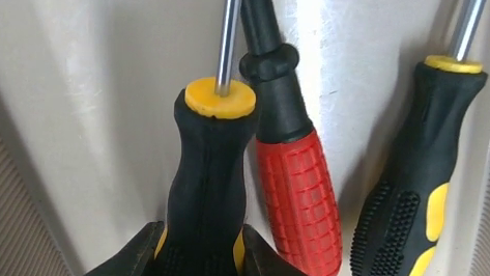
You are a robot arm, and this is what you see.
left or right the screwdriver @ (402, 217) - Right
camera range to the screwdriver @ (402, 217) - 125 mm
